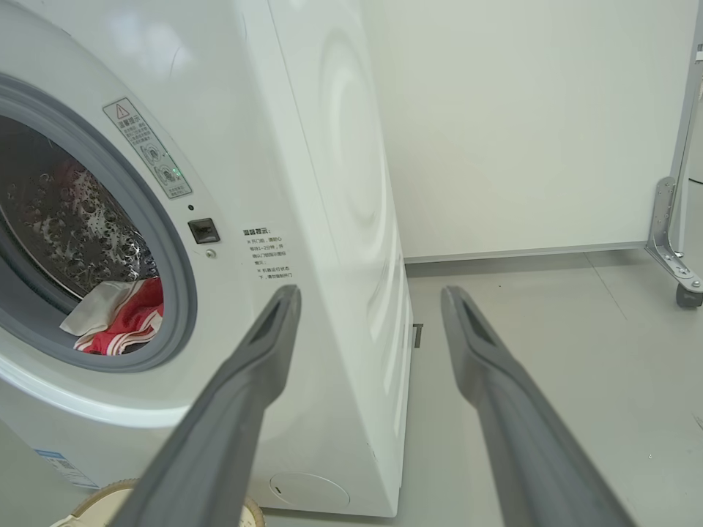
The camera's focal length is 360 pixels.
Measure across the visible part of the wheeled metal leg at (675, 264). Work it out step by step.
Physical size ≈ 25.5 cm
Opposite edges: (655, 196), (688, 306)
Size in the image = √((688 - 655)² + (306 - 196)²) = 115 px
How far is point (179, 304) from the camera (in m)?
0.35
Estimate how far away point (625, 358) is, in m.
0.67
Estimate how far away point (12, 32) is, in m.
0.24
